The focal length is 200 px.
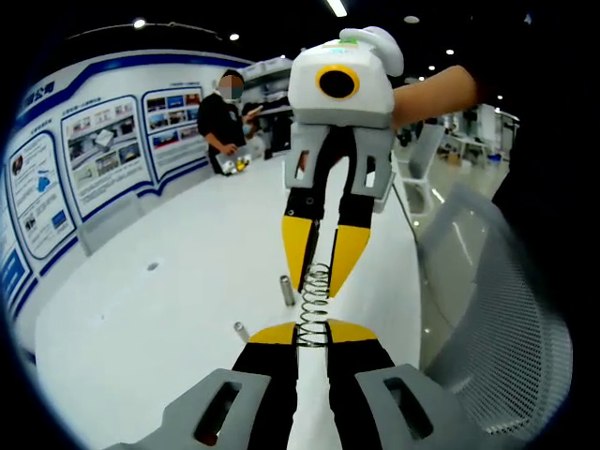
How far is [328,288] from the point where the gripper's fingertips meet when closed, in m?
0.03

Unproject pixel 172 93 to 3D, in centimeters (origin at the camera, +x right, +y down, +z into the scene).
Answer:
(-165.2, -171.1, 162.4)

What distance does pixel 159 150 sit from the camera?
68.04 inches

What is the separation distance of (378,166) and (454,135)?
509.6 centimetres

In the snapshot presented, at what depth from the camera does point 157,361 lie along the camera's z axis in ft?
0.64

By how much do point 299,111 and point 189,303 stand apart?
14.08 inches

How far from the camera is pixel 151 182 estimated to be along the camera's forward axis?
171.5cm

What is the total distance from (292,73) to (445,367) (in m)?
0.35

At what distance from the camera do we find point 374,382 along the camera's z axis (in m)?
0.05

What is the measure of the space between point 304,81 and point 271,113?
2629 mm

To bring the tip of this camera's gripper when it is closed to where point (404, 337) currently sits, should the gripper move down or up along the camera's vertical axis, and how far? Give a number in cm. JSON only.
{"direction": "down", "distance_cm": 8.8}

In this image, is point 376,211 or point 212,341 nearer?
point 376,211

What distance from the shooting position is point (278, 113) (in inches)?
88.51

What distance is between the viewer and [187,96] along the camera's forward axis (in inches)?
72.30

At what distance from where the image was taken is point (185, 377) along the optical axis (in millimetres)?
183

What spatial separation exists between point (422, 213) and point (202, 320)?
1.17 meters

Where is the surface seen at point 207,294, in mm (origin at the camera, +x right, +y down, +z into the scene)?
(-183, 122, 328)

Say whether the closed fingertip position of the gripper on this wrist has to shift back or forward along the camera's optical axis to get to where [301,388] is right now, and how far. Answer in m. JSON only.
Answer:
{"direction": "forward", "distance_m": 0.065}

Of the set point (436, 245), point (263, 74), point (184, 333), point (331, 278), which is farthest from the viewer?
point (263, 74)

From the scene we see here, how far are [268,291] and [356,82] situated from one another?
0.32 m

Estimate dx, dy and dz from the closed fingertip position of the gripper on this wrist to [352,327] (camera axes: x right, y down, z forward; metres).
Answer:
(0.020, -0.009, -0.025)

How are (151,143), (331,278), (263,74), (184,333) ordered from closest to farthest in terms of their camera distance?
(331,278), (184,333), (151,143), (263,74)

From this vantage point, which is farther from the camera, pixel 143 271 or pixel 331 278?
pixel 143 271

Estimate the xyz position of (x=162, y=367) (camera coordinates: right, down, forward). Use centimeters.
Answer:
(-21.7, 21.0, 18.7)

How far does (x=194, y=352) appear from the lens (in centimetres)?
22.1

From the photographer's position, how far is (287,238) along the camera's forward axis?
128mm

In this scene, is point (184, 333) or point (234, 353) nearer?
point (234, 353)
